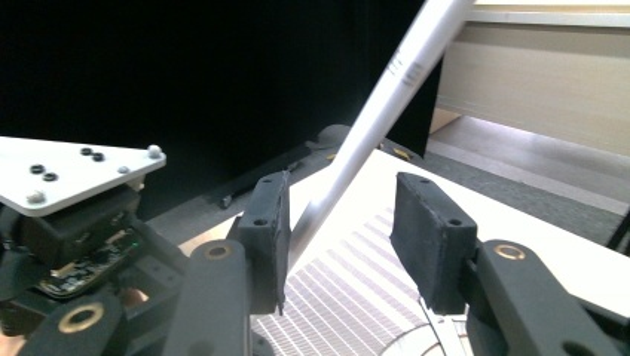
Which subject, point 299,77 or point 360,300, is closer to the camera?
point 360,300

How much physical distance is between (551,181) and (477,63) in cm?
64.8

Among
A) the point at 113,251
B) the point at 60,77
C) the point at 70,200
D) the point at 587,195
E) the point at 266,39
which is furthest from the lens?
the point at 587,195

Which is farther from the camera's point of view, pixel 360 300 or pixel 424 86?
pixel 424 86

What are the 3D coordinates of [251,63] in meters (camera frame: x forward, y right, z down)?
(1.290, -0.249, -0.456)

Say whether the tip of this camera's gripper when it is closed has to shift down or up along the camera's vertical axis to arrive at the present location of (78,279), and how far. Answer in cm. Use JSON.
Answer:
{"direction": "down", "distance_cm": 4.2}

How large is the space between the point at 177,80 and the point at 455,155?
4.665ft

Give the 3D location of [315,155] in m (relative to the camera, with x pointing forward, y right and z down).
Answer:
(1.807, 0.009, -0.122)

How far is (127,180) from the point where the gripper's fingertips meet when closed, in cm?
10.3

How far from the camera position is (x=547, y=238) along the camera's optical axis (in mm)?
391

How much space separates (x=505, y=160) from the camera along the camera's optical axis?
1.662m

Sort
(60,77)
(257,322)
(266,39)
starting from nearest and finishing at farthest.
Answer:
(257,322), (60,77), (266,39)

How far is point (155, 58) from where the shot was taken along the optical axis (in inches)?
41.36

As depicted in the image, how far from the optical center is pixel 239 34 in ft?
3.970

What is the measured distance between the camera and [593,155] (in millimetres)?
1612

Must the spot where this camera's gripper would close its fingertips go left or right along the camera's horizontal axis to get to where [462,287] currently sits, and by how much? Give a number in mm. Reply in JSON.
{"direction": "right", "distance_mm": 26}

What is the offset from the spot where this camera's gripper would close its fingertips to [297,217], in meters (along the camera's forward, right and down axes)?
(0.363, -0.033, 0.053)

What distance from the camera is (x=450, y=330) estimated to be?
227mm

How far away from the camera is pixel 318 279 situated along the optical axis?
1.239ft

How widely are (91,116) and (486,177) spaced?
1.646m

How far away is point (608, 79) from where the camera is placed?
1125mm

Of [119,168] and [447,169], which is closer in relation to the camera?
[119,168]

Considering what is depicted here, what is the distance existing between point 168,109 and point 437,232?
1232 millimetres

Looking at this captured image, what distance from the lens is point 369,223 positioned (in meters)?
0.447

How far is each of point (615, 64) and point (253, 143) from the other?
1.376 metres

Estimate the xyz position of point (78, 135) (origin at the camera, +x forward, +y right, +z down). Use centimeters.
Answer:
(100.1, -73.8, -12.9)

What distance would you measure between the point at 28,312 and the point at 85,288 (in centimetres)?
2.1
